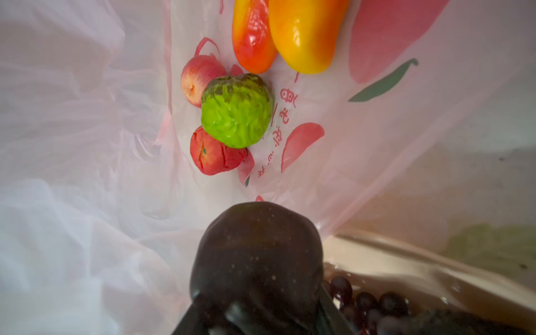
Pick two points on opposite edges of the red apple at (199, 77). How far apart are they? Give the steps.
Actual size ≈ 6.1 cm
Edge pixels: (185, 95), (215, 58)
Apparent size = √((215 - 185)² + (95 - 58)²) = 48 px
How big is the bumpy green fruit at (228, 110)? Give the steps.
Actual size ≈ 7.2 cm
Edge pixels: (201, 110), (272, 110)
Apparent size = 272 - 201 = 71 px
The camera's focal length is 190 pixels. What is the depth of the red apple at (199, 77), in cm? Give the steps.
Distance = focal length × actual size / apparent size = 190 × 6.1 / 48 = 24.1 cm
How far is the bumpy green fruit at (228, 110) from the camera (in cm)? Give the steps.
Distance = focal length × actual size / apparent size = 190 × 7.2 / 71 = 19.3 cm
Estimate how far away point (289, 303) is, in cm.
6.6
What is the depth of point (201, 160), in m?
0.25
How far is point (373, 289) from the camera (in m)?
0.15
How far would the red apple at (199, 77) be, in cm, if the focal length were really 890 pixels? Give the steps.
Distance = focal length × actual size / apparent size = 890 × 6.1 / 48 = 113.1 cm
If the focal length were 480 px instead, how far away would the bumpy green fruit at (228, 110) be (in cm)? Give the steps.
Distance = focal length × actual size / apparent size = 480 × 7.2 / 71 = 48.7 cm
